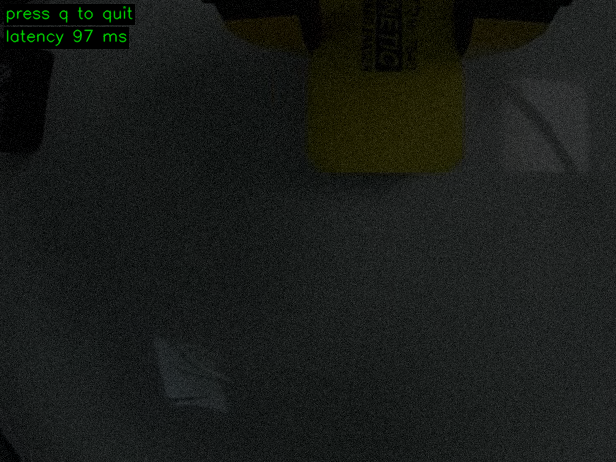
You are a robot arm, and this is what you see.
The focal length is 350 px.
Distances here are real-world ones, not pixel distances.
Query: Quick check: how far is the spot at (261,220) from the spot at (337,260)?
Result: 3.9 cm.
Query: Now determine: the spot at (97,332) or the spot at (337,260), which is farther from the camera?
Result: The spot at (97,332).
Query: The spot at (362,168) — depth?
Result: 9.8 cm.
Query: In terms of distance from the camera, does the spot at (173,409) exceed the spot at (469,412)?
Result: Yep.
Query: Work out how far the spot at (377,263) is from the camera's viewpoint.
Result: 15.2 cm.
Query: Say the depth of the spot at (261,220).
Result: 16.2 cm.
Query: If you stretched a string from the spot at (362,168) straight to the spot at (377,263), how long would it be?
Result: 6.5 cm.
